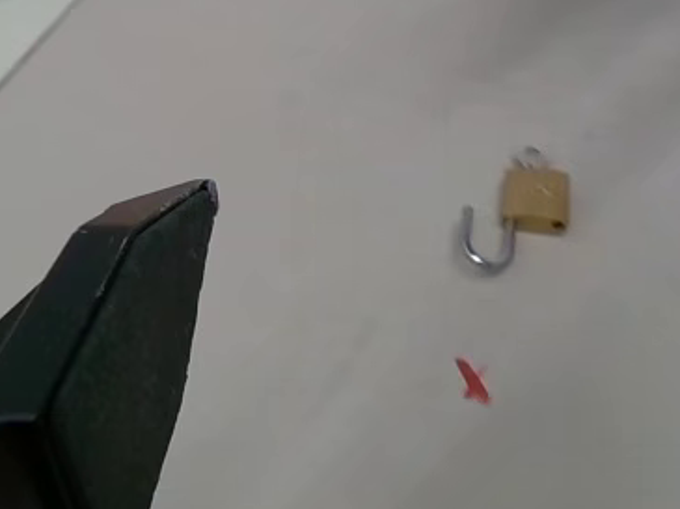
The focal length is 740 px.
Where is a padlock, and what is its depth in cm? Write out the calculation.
Pixel: (533, 187)
Edges: (502, 192), (569, 192)
Size in the image = 569 - 502 = 67 px
Actual size ≈ 2.4 cm
Distance from the camera = focal length · actual size / size in the image = 740 · 2.4 / 67 = 26.5 cm
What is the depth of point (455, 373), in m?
0.221
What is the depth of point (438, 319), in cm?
23.3
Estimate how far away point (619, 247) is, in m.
0.251
